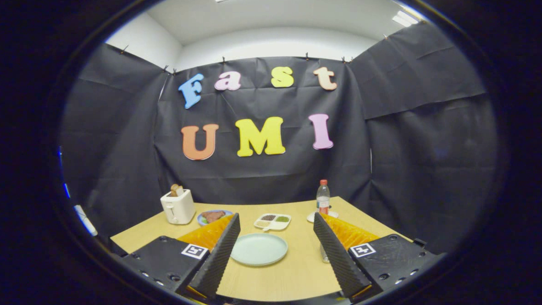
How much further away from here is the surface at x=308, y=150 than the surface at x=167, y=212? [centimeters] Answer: 57.0 cm.
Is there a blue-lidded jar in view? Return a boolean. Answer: False
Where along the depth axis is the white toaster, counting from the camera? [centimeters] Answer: 52.8 cm.
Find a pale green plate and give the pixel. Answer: x=259, y=249
